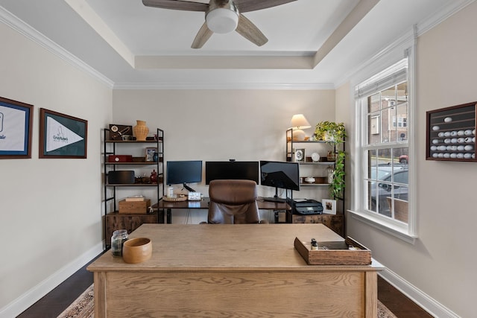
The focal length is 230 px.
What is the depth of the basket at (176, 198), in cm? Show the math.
Opposite edges: (162, 199), (187, 198)
Actual size ≈ 37.7 cm
Apparent size = √((187 - 162)² + (199 - 198)²) = 25 px
Depth = focal length × actual size / apparent size = 230 × 37.7 / 25 = 346.8 cm
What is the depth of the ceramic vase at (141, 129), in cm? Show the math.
Opposite edges: (140, 120), (140, 141)
Actual size ≈ 32.0 cm
Apparent size = 141 - 120 = 21 px
Depth = focal length × actual size / apparent size = 230 × 32.0 / 21 = 350.5 cm
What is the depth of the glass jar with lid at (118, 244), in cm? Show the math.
Opposite edges: (119, 229), (119, 256)
Actual size ≈ 16.1 cm
Apparent size = 256 - 229 = 27 px
Depth = focal length × actual size / apparent size = 230 × 16.1 / 27 = 137.1 cm
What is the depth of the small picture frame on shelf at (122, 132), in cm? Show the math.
Opposite edges: (109, 132), (132, 132)
Actual size ≈ 35.8 cm
Apparent size = 132 - 109 = 23 px
Depth = focal length × actual size / apparent size = 230 × 35.8 / 23 = 358.0 cm
